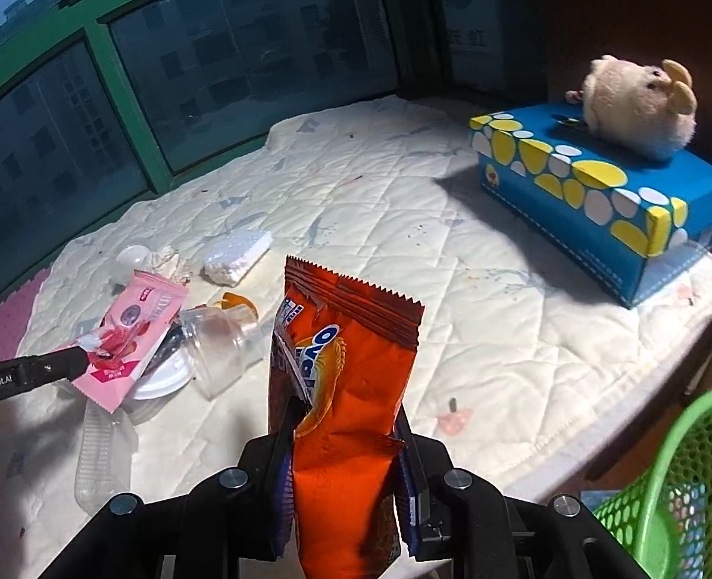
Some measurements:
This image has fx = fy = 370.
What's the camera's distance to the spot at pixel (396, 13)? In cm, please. about 64.6 cm
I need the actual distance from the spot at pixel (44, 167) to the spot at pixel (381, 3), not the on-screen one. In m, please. about 0.811 m
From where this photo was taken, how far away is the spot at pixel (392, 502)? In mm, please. about 89 mm
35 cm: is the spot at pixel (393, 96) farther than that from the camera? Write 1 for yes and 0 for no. 1
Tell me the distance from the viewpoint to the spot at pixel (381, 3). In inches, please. about 25.3 in
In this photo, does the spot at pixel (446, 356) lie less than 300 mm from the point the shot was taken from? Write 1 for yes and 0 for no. 1
